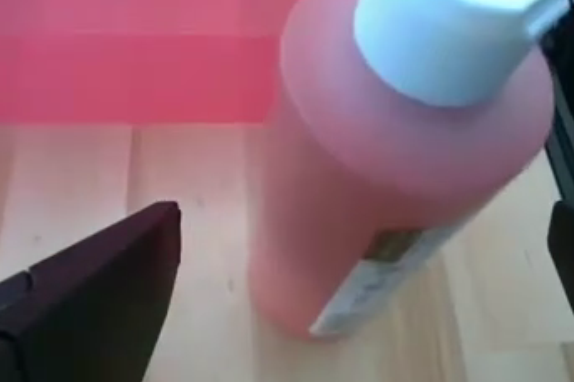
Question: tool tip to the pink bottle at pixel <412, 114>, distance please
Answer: About 33 millimetres

